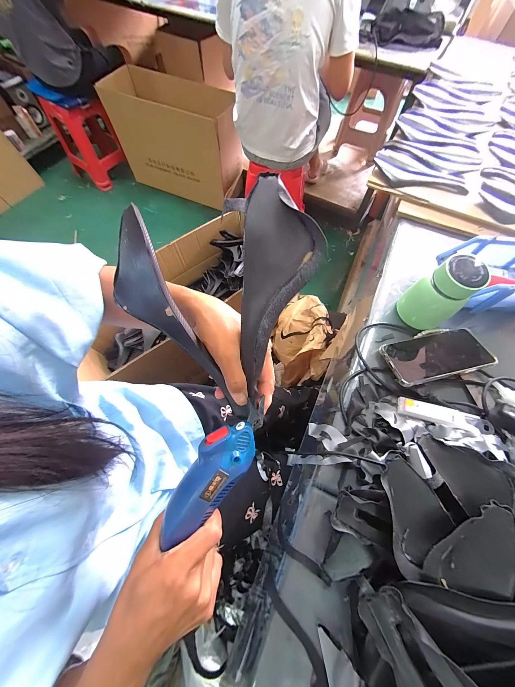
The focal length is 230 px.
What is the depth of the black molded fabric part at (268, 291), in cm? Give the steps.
Endpoints: (131, 205), (255, 429)
Physical span ~ 25.3 cm
Span in the image = sqrt((255 - 131)**2 + (429 - 205)**2) = 256 px
Depth = focal length * physical span / span in the image = 230 * 25.3 / 256 = 22.7 cm
